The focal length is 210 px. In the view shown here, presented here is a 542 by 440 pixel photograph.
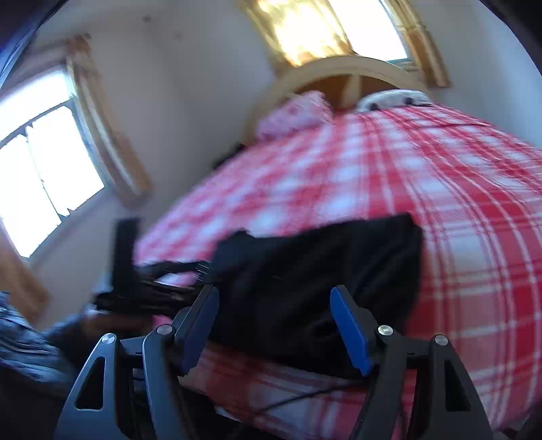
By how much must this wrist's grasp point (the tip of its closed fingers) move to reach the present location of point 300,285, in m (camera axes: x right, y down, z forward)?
(0.022, 0.009, 0.046)

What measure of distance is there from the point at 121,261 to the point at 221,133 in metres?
2.23

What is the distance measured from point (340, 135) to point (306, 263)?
0.83 metres

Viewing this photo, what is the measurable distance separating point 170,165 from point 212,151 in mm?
635

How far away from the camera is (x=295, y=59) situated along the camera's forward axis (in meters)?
1.36

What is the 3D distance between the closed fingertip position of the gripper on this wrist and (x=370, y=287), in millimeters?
66

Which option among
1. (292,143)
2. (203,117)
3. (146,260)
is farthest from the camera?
(203,117)

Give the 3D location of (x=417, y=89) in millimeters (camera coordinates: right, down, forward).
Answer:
(1197, -1191, 1109)

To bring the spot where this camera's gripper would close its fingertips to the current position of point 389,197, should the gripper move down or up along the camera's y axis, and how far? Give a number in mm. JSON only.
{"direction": "up", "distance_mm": 91}

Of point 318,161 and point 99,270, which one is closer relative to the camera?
point 318,161

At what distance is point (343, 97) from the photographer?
4.679 feet

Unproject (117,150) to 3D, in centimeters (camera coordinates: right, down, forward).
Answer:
(-115.8, -60.8, 114.0)

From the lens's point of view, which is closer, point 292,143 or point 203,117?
point 292,143

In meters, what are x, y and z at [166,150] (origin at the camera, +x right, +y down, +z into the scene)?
(-1.023, -0.790, 1.700)

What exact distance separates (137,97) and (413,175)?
2235 millimetres

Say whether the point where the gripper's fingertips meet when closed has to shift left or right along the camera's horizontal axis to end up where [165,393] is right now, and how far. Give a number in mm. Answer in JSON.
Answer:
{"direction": "left", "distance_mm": 31}

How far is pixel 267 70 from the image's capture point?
1.51 m

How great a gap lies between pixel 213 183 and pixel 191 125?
5.037 feet

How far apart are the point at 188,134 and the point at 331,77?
5.057 feet

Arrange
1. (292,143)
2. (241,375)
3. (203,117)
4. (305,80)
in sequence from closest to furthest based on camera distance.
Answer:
(241,375) → (292,143) → (305,80) → (203,117)

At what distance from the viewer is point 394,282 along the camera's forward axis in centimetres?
12.5

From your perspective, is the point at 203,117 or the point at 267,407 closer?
the point at 267,407

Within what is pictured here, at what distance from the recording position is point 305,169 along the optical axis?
0.60 m

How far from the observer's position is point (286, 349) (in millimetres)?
141

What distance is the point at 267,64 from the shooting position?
57.95 inches

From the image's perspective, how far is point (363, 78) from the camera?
124.8 centimetres

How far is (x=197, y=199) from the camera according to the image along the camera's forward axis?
0.84 meters
